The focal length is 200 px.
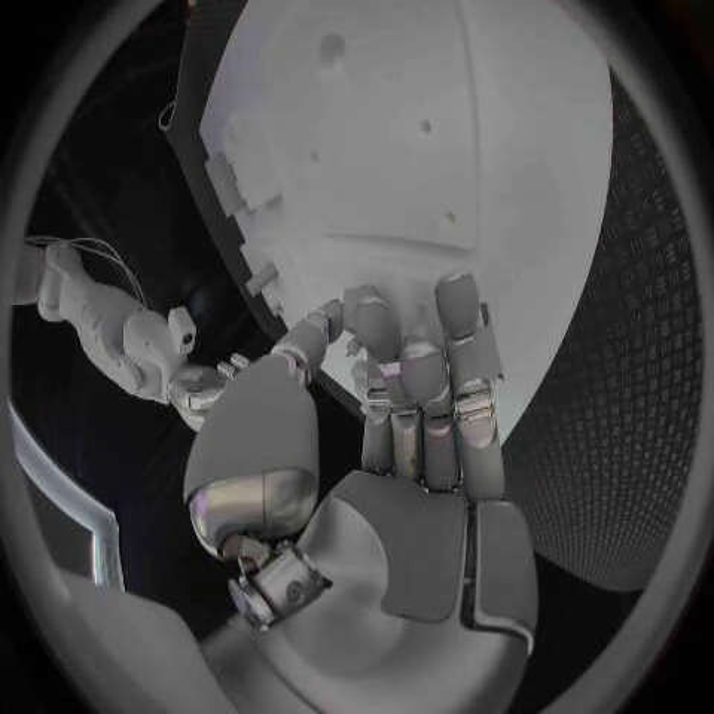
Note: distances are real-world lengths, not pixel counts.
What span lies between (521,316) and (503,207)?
4.3cm

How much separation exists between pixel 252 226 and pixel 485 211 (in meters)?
0.273

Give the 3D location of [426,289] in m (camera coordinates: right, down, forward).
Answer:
(0.036, -0.030, 0.105)

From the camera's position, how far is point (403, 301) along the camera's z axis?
122 millimetres

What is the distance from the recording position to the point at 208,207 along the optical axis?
0.337 metres

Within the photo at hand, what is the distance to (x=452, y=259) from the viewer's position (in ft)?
0.299

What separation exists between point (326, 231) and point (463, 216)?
9.5 cm

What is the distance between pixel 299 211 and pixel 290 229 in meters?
0.028

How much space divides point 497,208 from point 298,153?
124 millimetres

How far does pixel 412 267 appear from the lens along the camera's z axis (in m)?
0.108

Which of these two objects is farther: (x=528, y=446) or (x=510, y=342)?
(x=528, y=446)

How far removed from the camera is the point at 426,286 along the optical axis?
104mm

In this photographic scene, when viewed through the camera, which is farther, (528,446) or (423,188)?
(528,446)

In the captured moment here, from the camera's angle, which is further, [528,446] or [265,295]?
[265,295]

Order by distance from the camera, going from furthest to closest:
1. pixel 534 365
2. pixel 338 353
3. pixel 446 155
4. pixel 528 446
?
pixel 338 353, pixel 528 446, pixel 534 365, pixel 446 155

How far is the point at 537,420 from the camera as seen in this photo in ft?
0.346

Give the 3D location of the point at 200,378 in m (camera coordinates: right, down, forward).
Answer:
(-0.216, 0.023, 0.226)

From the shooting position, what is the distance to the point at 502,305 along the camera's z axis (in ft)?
0.280

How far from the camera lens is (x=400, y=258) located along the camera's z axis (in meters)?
0.113

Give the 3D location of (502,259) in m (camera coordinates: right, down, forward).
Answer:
(0.063, -0.035, 0.074)

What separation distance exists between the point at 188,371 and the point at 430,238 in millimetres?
315

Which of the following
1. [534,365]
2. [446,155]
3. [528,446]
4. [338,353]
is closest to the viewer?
[446,155]

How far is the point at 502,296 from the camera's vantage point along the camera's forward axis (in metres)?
0.083
